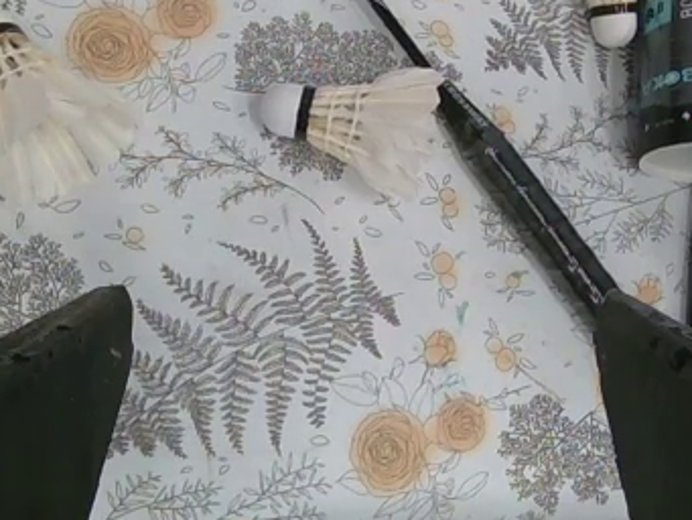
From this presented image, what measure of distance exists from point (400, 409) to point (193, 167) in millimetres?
156

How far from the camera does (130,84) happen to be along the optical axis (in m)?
0.376

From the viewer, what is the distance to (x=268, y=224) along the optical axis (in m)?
0.388

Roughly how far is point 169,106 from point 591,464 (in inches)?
11.34

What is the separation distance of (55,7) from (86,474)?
0.299 m

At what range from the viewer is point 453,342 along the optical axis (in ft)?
1.351

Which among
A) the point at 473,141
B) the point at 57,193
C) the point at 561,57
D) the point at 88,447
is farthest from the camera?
the point at 561,57

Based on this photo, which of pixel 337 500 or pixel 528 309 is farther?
pixel 528 309

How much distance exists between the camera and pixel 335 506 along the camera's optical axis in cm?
38.0

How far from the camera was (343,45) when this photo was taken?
415mm

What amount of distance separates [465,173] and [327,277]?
9.9 cm

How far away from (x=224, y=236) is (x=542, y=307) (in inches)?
6.99

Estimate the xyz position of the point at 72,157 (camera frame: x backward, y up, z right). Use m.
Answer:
(-0.350, 0.046, -0.121)

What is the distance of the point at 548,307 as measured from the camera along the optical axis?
0.433 metres

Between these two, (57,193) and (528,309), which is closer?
(57,193)

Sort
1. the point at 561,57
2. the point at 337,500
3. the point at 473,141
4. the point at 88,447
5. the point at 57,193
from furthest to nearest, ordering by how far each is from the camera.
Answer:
1. the point at 561,57
2. the point at 473,141
3. the point at 337,500
4. the point at 57,193
5. the point at 88,447

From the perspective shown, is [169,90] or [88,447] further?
[169,90]

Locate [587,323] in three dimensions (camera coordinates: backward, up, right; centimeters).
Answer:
(-44.0, -3.5, 13.5)

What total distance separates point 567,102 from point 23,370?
1.336 ft

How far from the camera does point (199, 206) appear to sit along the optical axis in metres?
0.378

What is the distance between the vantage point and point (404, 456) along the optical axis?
0.394 m

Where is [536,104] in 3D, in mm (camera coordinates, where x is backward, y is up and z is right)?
(-450, 90, 111)

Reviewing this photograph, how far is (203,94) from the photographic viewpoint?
38.7 cm
